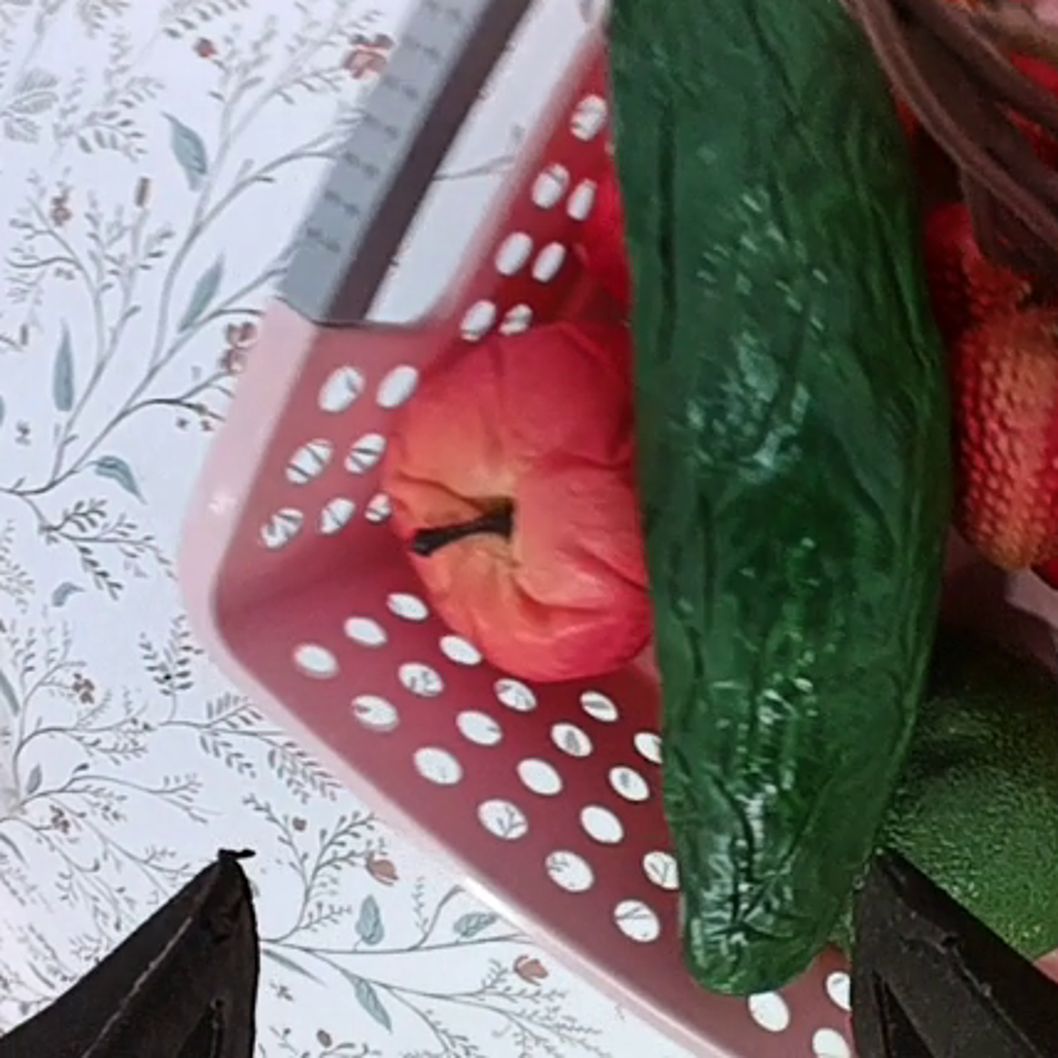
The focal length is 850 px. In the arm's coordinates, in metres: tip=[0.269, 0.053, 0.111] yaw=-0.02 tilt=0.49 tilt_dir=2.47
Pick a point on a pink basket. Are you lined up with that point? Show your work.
Pink basket: at (526, 786)
Spot straight below the gripper: (726, 632)
Gap right in the image ≈ -0.025 m
Gap up in the image ≈ -0.013 m
Image right, in the arm's axes = (cos(yaw), sin(yaw)) = (cos(-0.02), sin(-0.02)) = (1.000, -0.020)
Image up, in the arm's axes = (-sin(yaw), cos(yaw)) = (0.020, 1.000)
Move = gap right × image right + gap up × image up = -0.025 × (1.000, -0.020) + (-0.013) × (0.020, 1.000) = (-0.025, -0.012) m
Goal = tip + move = (0.269, 0.053) + (-0.025, -0.012) = (0.244, 0.041) m
Distance to move = √((-0.025)² + (-0.012)²) = 0.028 m
Lined up (within 0.02 m)? 0.028 ≥ 0.02, so no
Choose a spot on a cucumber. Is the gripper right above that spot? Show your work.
Cucumber: at (791, 380)
Spot straight below the gripper: (726, 632)
Gap right in the image ≈ 0.023 m
Gap up in the image ≈ 0.061 m
Image right, in the arm's axes = (cos(yaw), sin(yaw)) = (cos(-0.02), sin(-0.02)) = (1.000, -0.020)
Image up, in the arm's axes = (-sin(yaw), cos(yaw)) = (0.020, 1.000)
Move = gap right × image right + gap up × image up = 0.023 × (1.000, -0.020) + 0.061 × (0.020, 1.000) = (0.024, 0.061) m
Goal = tip + move = (0.269, 0.053) + (0.024, 0.061) = (0.293, 0.114) m
Distance to move = √(0.024² + 0.061²) = 0.066 m
Lined up (within 0.02 m)? 0.066 ≥ 0.02, so no
